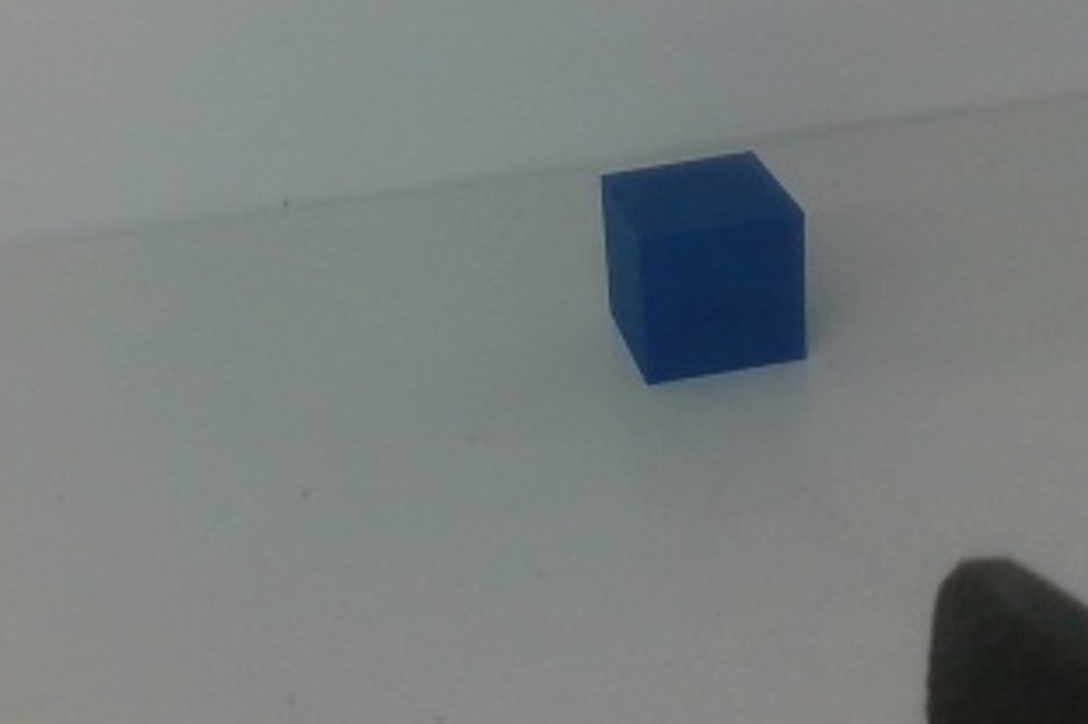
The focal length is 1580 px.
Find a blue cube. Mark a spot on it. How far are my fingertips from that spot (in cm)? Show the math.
Where the fingertips would meet: pixel (476, 678), depth: about 11.9 cm
Blue cube: pixel (701, 218), depth: about 47.2 cm
Forward = object depth - fingertip depth = 47.2 - 11.9 = 35.3 cm
Right of the fingertips: about 7.8 cm
Down from the fingertips: about -5.2 cm
Straight-line distance = sqrt(forward^2 + right^2 + down^2) = sqrt(35.3^2 + 7.8^2 + (-5.2)^2) = 36.5 cm
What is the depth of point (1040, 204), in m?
0.569
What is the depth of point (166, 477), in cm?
48.9
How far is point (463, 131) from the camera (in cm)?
64.8
